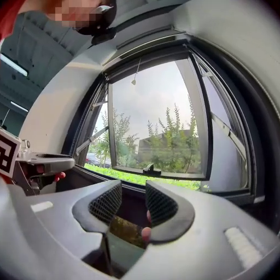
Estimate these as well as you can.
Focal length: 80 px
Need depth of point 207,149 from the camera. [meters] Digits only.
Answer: 0.371
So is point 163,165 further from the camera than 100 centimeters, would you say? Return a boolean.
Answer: False
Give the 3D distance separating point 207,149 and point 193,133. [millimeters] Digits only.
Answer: 114
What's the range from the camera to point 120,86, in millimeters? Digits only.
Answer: 611
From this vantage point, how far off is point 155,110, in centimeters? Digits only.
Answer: 51.8
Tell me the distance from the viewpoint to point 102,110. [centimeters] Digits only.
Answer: 60.5
